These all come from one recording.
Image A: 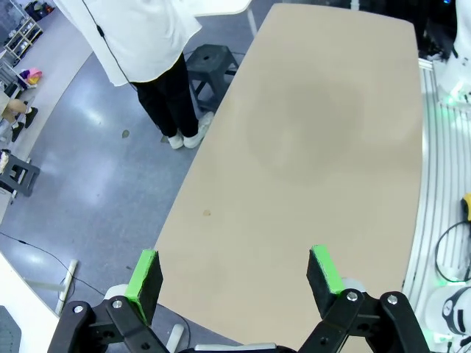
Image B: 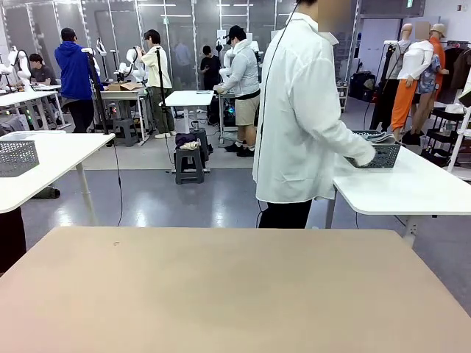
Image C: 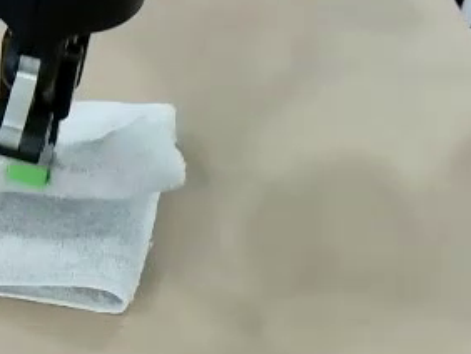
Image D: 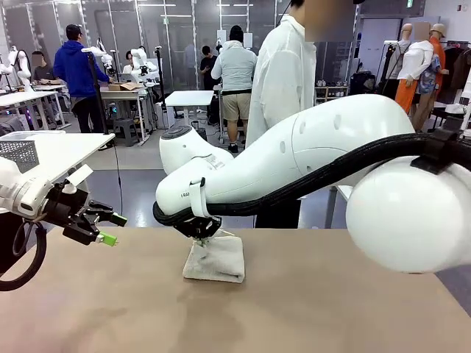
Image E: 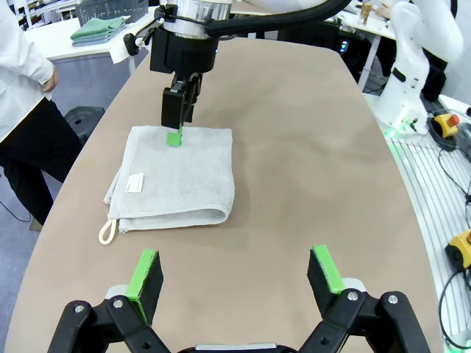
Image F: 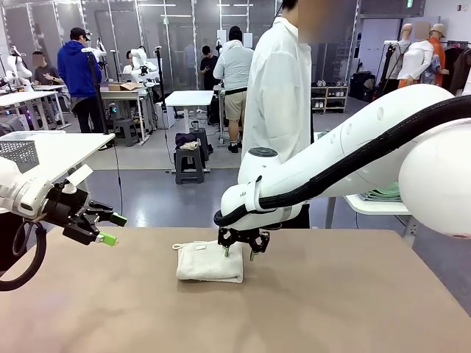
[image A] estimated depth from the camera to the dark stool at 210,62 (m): 1.60
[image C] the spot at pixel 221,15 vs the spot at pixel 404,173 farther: spot at pixel 221,15
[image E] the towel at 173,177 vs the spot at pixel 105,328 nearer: spot at pixel 105,328
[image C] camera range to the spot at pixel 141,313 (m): 0.36
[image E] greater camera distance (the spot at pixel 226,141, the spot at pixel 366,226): spot at pixel 226,141
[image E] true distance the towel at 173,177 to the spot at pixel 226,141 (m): 0.11
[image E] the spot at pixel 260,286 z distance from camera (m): 0.31
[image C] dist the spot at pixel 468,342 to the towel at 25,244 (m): 0.30
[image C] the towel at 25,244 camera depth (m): 0.38
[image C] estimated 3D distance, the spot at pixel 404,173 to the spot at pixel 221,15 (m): 0.26
